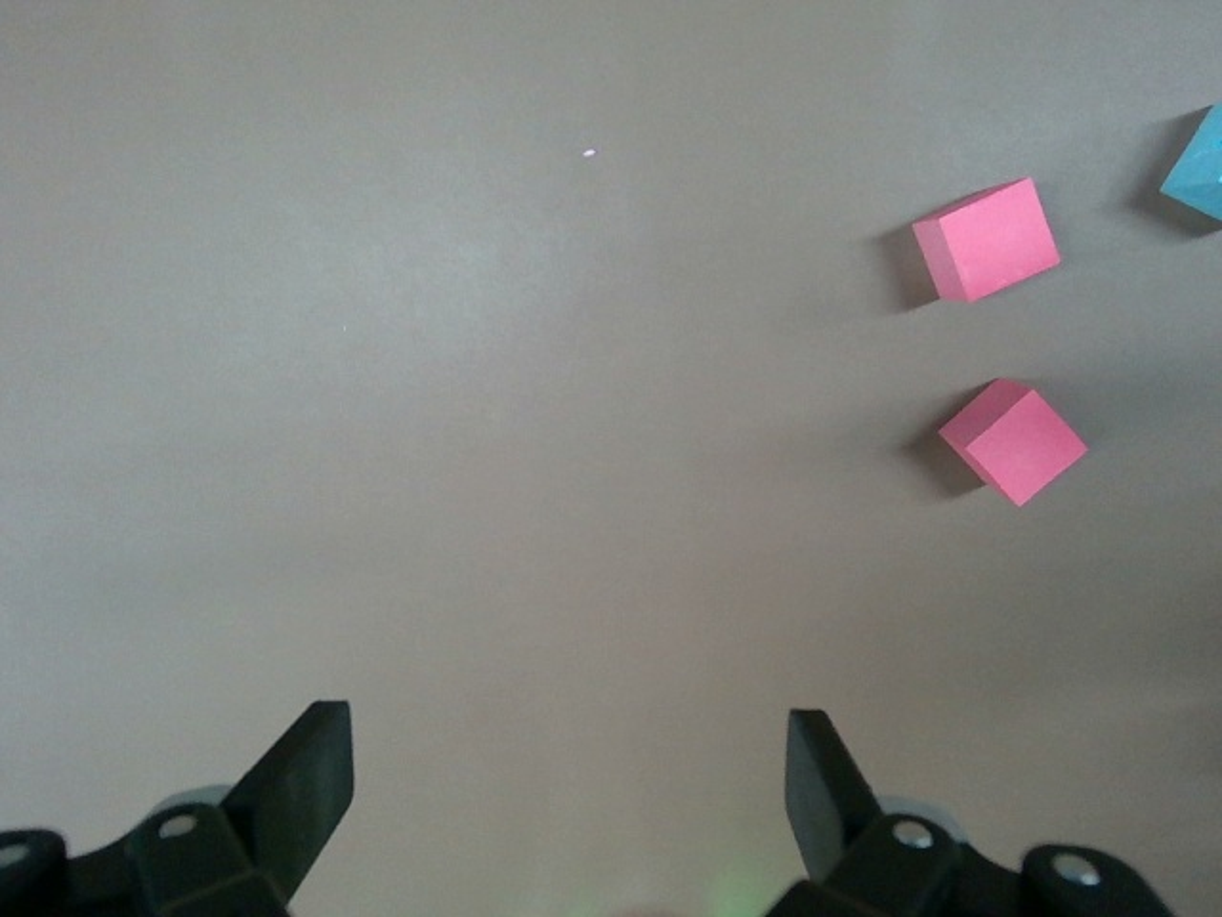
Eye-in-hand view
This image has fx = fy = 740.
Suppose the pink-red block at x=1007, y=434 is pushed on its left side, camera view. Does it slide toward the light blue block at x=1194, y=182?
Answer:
yes
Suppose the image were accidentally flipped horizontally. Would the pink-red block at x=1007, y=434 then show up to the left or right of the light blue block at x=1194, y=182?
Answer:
right
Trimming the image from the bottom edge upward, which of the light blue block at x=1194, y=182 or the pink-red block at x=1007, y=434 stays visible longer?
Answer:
the light blue block
